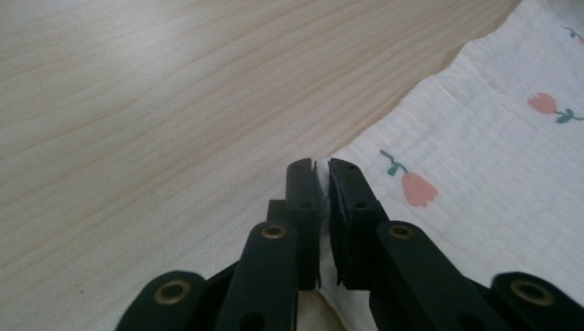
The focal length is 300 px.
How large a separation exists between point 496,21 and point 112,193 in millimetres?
253

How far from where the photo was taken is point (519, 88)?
0.170 meters

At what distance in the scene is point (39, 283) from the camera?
89mm

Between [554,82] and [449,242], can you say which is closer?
[449,242]

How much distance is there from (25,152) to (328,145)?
115 millimetres

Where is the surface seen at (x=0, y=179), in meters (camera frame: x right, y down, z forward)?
(-0.100, 0.005, 0.102)

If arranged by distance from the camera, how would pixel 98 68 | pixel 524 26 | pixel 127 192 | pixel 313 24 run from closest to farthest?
pixel 127 192
pixel 98 68
pixel 313 24
pixel 524 26

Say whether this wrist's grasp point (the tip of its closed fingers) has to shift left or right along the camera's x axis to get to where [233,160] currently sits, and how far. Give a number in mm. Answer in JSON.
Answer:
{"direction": "left", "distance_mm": 33}

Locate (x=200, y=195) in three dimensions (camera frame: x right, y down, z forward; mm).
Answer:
(-34, 11, 111)

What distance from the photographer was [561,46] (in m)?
0.200

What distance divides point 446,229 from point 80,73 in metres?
0.160

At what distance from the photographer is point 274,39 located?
159 mm

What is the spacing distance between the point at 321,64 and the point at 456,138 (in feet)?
0.246

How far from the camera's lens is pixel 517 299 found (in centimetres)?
5.2

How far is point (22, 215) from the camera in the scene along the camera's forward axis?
9.8 centimetres

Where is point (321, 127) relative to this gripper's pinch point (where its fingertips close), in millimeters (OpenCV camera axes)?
(4, -25, 22)

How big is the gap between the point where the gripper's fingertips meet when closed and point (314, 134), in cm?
2.9

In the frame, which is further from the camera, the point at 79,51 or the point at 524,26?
the point at 524,26

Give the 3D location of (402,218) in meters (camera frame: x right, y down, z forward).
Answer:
(0.037, 0.018, 0.101)

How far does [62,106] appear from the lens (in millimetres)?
119

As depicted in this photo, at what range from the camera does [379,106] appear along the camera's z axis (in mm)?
147

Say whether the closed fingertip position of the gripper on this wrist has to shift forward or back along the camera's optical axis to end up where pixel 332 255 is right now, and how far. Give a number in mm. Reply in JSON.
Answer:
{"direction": "back", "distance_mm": 24}

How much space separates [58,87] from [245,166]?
0.086 meters

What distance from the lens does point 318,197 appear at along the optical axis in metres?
0.086

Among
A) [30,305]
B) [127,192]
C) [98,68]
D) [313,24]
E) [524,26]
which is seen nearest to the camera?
[30,305]

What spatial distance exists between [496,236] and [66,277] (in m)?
0.141

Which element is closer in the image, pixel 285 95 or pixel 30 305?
pixel 30 305
